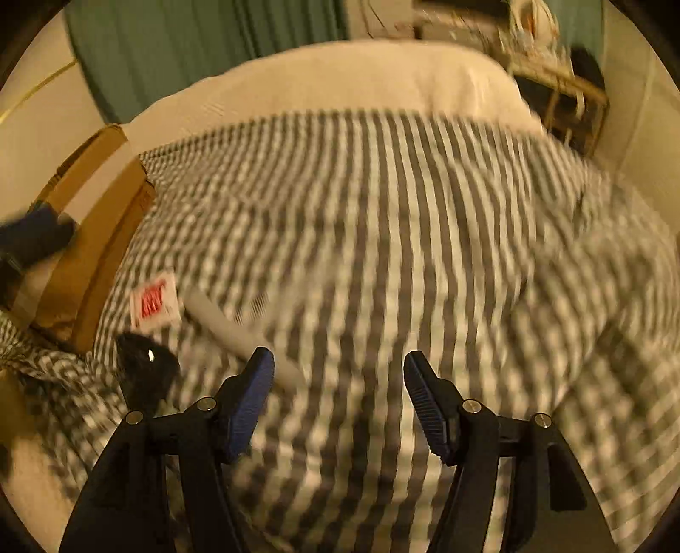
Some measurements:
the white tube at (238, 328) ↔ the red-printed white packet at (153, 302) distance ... 10.1 cm
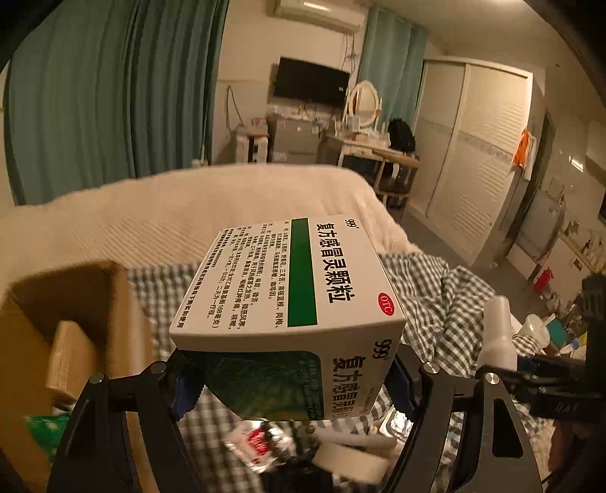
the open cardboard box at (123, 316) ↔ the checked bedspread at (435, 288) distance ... 55.0 cm
